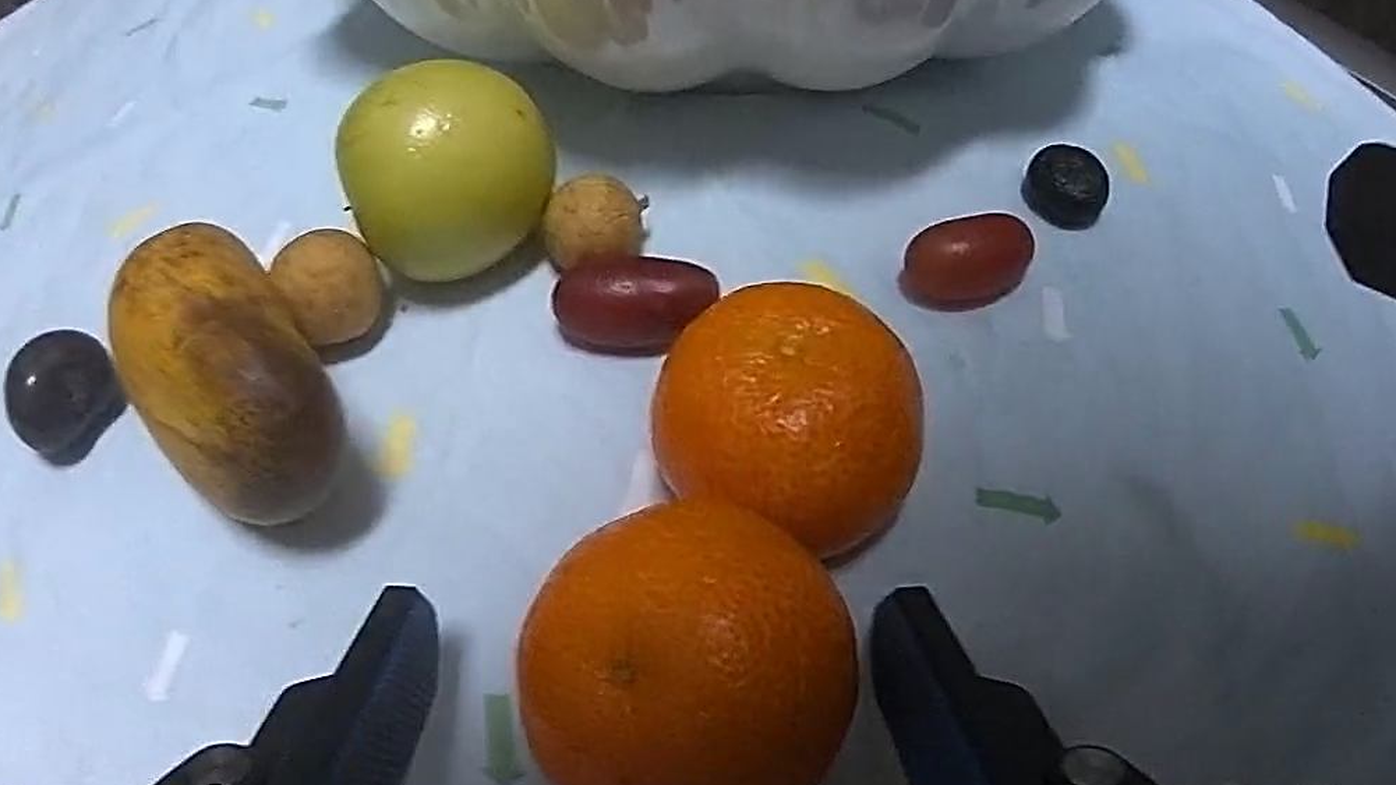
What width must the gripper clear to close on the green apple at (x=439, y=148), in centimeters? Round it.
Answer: 4 centimeters
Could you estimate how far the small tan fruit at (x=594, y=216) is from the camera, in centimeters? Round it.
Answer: 18 centimeters
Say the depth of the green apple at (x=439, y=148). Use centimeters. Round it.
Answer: 16 centimeters
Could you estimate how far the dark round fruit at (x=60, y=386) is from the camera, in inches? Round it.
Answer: 6 inches
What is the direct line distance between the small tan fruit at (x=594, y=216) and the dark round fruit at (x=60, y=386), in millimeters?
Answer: 125 millimeters
